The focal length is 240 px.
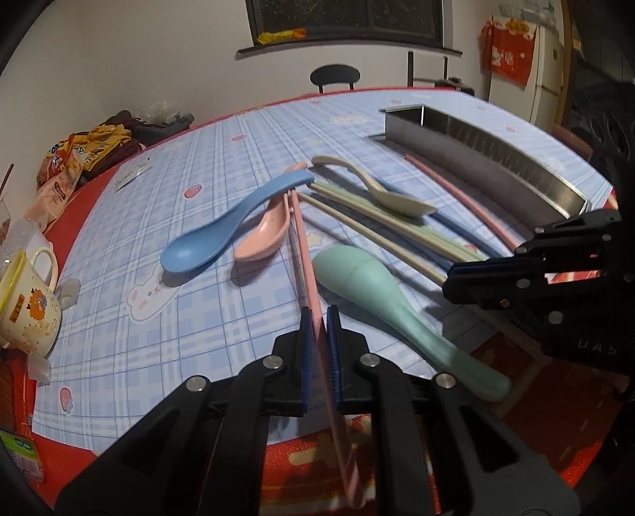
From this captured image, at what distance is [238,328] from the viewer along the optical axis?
14.1cm

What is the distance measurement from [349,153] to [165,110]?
94.8cm

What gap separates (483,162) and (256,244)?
22.1 centimetres

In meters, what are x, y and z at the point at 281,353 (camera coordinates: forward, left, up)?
(0.088, 0.014, -0.038)

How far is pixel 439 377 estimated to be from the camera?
67 millimetres

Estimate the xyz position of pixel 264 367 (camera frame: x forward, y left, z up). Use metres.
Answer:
(0.077, 0.018, -0.039)

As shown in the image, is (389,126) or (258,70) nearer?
(389,126)

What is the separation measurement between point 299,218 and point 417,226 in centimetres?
8.8

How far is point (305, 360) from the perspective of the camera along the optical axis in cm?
8.3

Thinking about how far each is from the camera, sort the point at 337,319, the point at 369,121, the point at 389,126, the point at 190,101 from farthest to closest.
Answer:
the point at 190,101 > the point at 369,121 > the point at 389,126 > the point at 337,319

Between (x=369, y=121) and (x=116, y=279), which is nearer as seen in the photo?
(x=116, y=279)

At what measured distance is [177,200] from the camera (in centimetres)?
25.4

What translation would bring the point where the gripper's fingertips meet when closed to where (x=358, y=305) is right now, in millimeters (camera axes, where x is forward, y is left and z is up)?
(5, -23, 6)

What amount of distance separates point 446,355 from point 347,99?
55.5 centimetres

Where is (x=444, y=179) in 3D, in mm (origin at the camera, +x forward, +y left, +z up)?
(228, -135, 81)

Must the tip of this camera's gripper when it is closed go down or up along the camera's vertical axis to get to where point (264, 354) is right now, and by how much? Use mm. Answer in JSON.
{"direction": "down", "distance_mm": 22}

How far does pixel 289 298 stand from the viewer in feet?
0.500

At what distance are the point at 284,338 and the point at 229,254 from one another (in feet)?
0.353

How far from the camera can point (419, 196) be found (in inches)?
8.28

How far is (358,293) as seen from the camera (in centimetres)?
13.3

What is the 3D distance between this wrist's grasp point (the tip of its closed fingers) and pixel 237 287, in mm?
64

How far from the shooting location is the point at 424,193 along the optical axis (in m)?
0.212

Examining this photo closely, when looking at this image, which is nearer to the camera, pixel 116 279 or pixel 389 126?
pixel 116 279

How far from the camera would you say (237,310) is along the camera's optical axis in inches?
5.88

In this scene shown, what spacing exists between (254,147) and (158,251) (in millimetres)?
206

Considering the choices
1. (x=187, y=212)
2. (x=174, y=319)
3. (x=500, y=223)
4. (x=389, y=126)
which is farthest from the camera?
(x=389, y=126)

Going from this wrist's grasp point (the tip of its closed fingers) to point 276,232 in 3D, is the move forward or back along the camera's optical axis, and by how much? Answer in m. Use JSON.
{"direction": "forward", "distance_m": 0.046}
